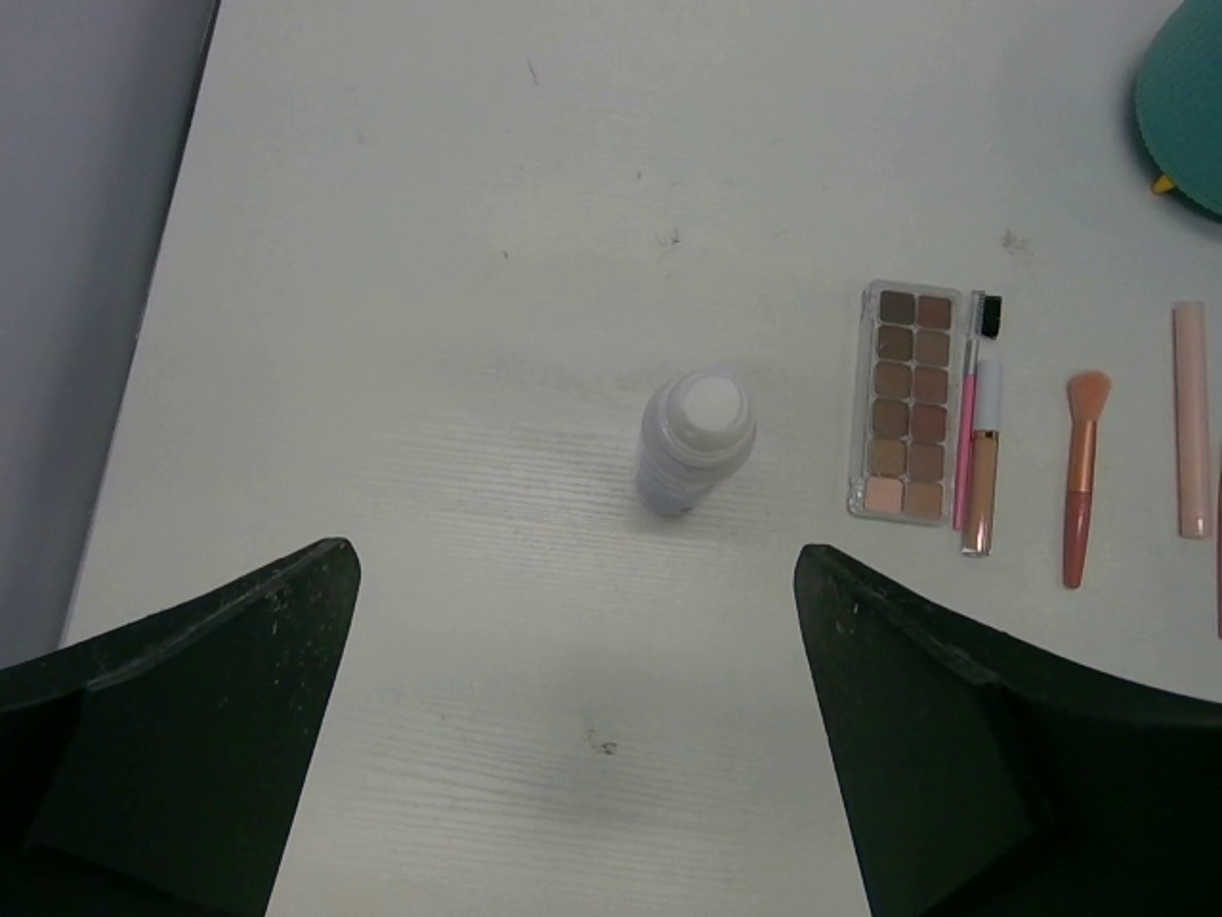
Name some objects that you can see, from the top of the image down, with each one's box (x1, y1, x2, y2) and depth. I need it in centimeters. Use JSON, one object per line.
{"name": "eyeshadow palette", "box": [848, 281, 970, 525], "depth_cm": 40.6}
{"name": "pink cosmetic tube", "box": [1172, 302, 1212, 539], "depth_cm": 40.9}
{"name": "lip gloss tube", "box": [962, 359, 1002, 556], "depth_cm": 39.8}
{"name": "white bottle", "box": [636, 371, 756, 516], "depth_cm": 24.3}
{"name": "pink makeup brush", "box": [1064, 371, 1111, 588], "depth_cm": 39.9}

